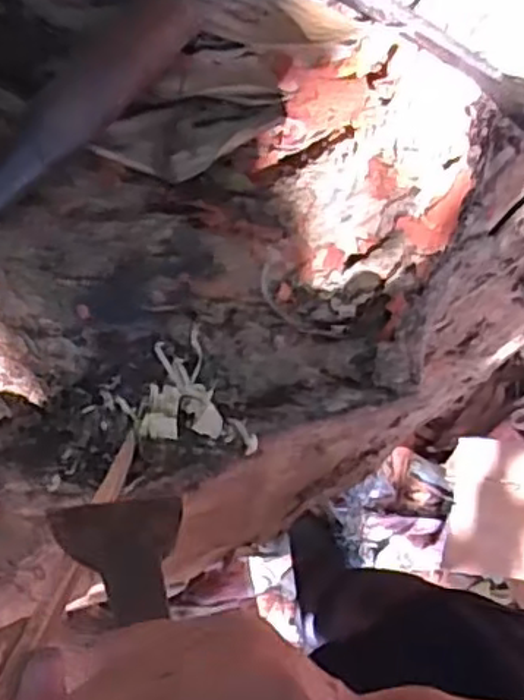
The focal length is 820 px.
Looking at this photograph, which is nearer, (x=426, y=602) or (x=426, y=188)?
(x=426, y=188)

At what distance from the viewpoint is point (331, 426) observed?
448mm

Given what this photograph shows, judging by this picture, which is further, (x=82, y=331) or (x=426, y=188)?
(x=426, y=188)

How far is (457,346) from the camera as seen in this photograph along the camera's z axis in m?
0.62

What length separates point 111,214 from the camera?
454 mm

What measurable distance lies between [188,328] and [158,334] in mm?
15

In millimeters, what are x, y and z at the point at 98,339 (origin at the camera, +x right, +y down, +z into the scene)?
(-81, -5, 412)

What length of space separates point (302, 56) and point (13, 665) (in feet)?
1.28

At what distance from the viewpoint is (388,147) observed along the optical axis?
472mm

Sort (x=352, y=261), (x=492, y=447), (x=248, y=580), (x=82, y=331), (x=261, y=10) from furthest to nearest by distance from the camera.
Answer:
(x=248, y=580)
(x=492, y=447)
(x=261, y=10)
(x=352, y=261)
(x=82, y=331)

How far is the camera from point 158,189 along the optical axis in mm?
476

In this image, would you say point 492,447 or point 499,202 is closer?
point 499,202

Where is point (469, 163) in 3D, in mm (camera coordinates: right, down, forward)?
(120, -108, 476)

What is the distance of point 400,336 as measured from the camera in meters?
0.47

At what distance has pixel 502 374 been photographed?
1.25 m

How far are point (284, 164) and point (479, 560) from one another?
660mm

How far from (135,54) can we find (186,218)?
9.2cm

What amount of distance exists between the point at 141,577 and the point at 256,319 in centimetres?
17.4

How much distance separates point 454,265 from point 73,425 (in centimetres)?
23.9

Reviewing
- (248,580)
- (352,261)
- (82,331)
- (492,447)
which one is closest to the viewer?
(82,331)

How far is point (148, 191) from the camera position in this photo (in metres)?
0.47

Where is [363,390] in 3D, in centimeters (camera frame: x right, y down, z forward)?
(5.6, 2.2, 44.8)

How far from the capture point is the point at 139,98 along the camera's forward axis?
19.14 inches
